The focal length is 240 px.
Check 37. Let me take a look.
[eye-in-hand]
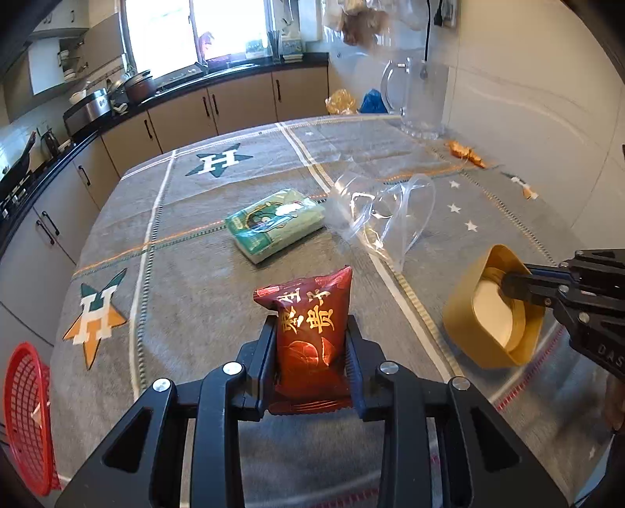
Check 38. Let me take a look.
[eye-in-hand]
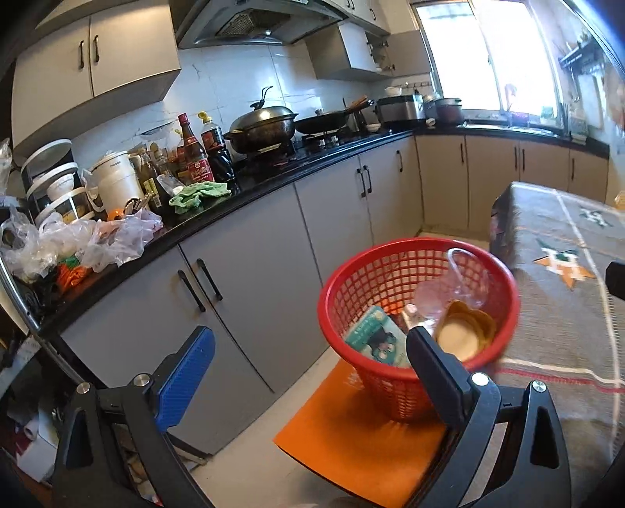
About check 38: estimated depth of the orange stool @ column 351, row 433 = 258 millimetres
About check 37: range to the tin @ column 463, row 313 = 105 millimetres
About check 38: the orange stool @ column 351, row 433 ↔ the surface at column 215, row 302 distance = 471 millimetres
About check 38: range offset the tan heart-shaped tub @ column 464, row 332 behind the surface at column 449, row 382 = 151 millimetres
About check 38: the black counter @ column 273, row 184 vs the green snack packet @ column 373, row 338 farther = the black counter
